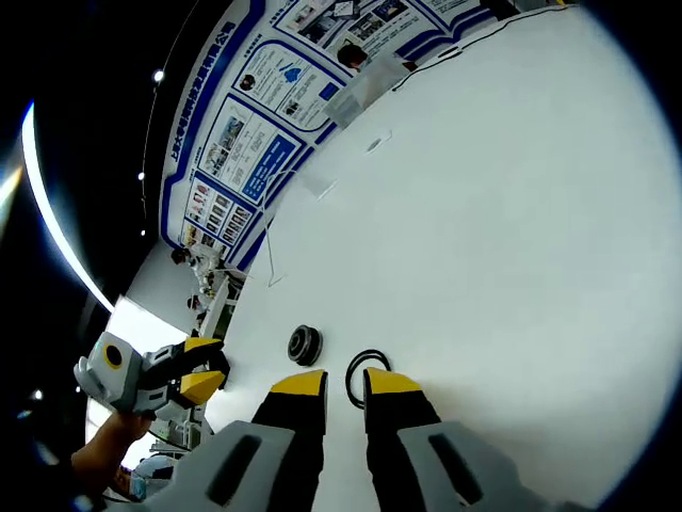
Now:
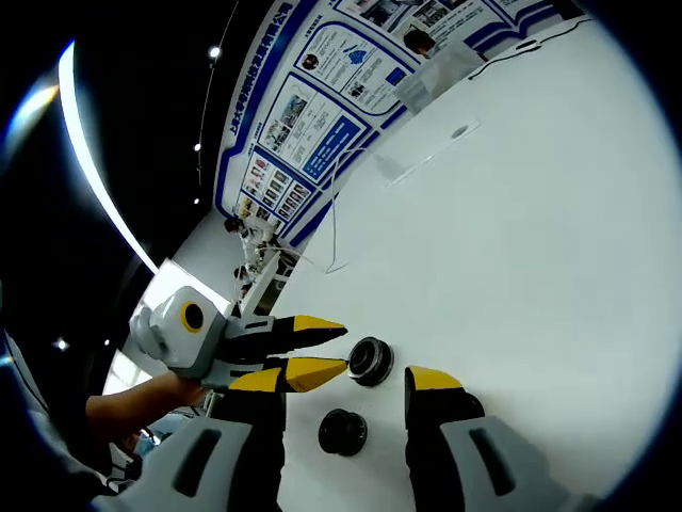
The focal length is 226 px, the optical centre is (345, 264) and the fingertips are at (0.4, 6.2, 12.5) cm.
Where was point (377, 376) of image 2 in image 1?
[310, 355]
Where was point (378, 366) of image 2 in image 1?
[309, 347]
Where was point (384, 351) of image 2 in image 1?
[313, 334]
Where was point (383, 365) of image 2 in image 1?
[312, 345]
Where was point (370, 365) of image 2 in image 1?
[302, 346]
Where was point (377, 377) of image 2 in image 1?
[310, 356]
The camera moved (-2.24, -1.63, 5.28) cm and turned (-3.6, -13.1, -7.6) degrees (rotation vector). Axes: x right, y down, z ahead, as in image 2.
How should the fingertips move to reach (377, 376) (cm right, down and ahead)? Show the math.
In image 1: (310, 355)
Lens distortion: too large to triangulate
Depth ≈ 16.7 cm
Right of the camera ≈ 2.6 cm
Down from the camera ≈ 9.1 cm
Offset = (right, down, depth) - fingertips = (2.6, 9.1, 16.7) - (0.4, 6.2, 12.5) = (2.2, 2.9, 4.2) cm
Between the fingers? no
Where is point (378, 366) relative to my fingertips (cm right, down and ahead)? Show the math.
In image 1: (309, 347)
Lens distortion: too large to triangulate
Depth ≈ 16.6 cm
Right of the camera ≈ 2.7 cm
Down from the camera ≈ 8.1 cm
Offset = (right, down, depth) - fingertips = (2.7, 8.1, 16.6) - (0.4, 6.2, 12.5) = (2.3, 1.9, 4.1) cm
Between the fingers? no
